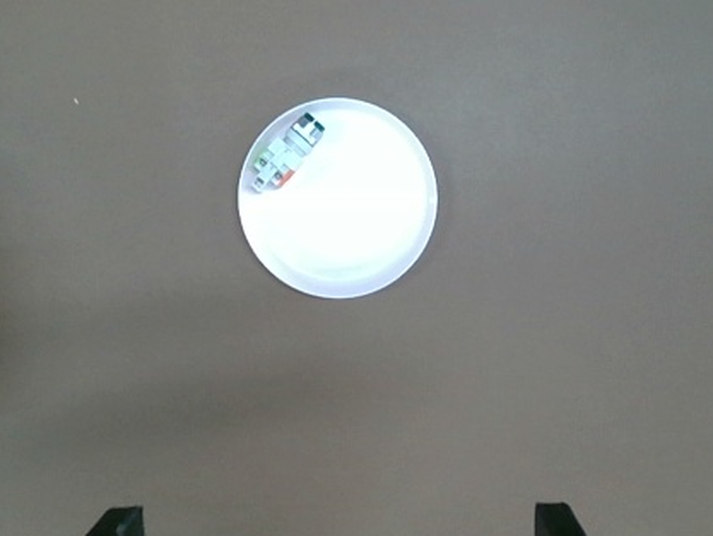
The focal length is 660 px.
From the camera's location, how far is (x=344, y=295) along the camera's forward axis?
629 mm

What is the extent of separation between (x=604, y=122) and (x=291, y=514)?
0.496m

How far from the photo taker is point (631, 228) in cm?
64.0

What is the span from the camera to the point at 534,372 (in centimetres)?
65.5

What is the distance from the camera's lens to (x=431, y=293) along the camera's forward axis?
0.645m

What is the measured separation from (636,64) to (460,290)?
27.4 cm

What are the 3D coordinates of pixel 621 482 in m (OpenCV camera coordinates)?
(0.275, 0.222, 0.669)

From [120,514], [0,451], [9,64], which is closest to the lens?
[120,514]

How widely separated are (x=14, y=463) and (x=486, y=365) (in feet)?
1.561

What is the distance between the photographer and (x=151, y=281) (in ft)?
2.102

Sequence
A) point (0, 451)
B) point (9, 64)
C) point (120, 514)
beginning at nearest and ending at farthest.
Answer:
point (120, 514), point (9, 64), point (0, 451)

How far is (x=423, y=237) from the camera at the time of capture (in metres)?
0.625

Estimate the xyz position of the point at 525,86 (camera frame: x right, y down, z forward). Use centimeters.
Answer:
(16.1, -17.2, 62.4)

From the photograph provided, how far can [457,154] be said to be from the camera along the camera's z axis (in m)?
0.630

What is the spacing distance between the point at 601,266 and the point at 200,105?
0.414 metres

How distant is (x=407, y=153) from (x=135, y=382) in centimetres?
34.3

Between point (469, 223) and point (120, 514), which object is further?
point (469, 223)

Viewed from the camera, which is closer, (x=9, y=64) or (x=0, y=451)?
(x=9, y=64)

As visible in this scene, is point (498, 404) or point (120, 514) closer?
point (120, 514)

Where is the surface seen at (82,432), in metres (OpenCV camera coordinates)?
(-0.268, 0.161, 0.656)

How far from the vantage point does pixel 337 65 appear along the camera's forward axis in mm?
620

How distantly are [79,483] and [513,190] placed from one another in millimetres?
516

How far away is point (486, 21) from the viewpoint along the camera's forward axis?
617 mm
